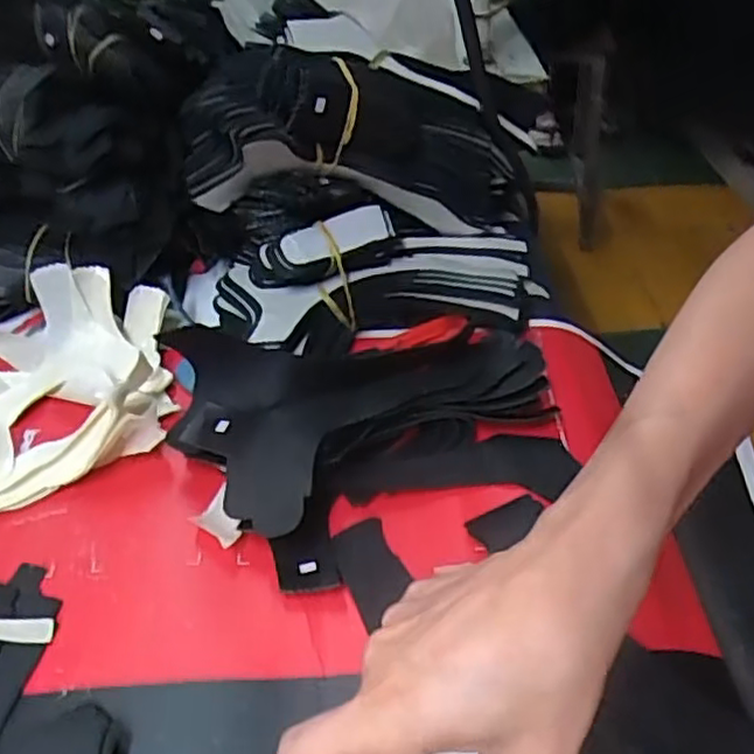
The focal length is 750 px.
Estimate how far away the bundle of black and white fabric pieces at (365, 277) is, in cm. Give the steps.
Edge pixels: (213, 296), (530, 260)
True span ~ 20.4 cm
Apparent span = sqrt((530 - 213)**2 + (296 - 260)**2) = 319 px
Distance = focal length * true span / apparent span = 750 * 20.4 / 319 = 48.0 cm
